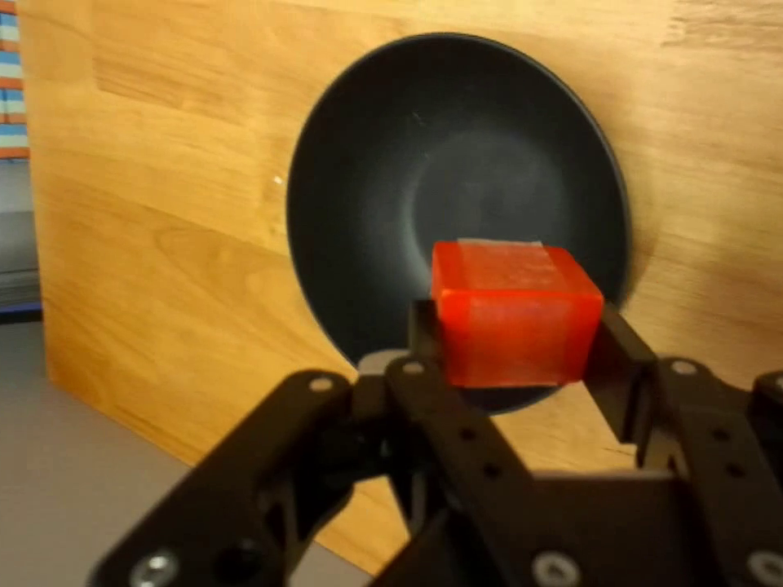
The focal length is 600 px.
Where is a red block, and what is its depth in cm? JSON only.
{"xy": [519, 329], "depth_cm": 15.3}
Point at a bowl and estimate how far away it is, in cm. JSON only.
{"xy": [474, 179], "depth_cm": 30.9}
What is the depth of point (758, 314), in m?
0.265
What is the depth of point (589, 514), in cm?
8.8
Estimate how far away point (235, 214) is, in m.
0.415
